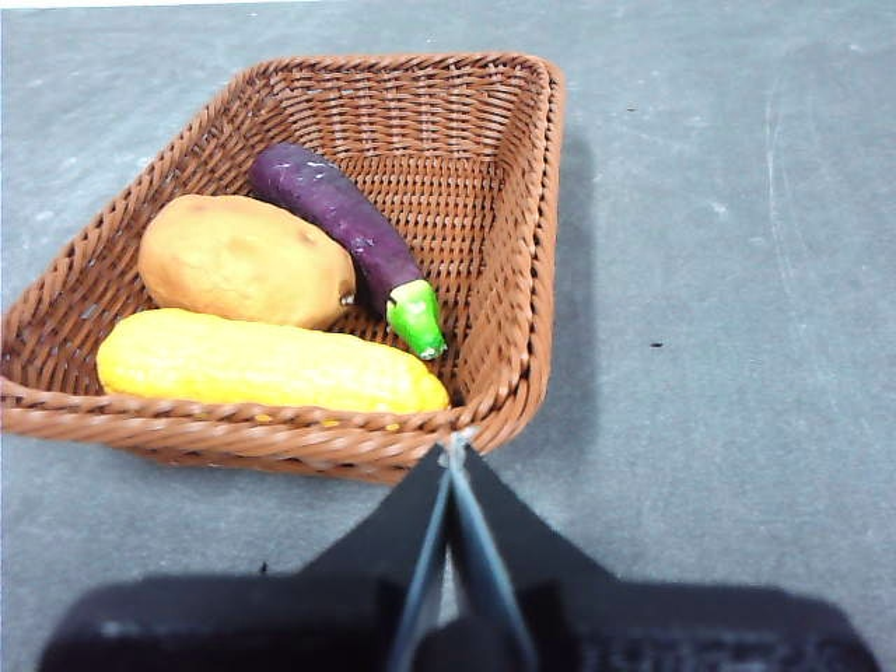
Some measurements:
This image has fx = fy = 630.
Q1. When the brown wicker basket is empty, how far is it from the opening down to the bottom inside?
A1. 59 mm

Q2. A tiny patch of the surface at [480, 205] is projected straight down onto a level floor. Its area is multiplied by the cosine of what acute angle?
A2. 2 degrees

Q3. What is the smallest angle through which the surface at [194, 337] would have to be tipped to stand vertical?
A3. 84 degrees

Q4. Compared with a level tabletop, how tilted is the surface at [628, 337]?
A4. 0 degrees

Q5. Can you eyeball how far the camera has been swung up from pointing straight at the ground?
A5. 46 degrees

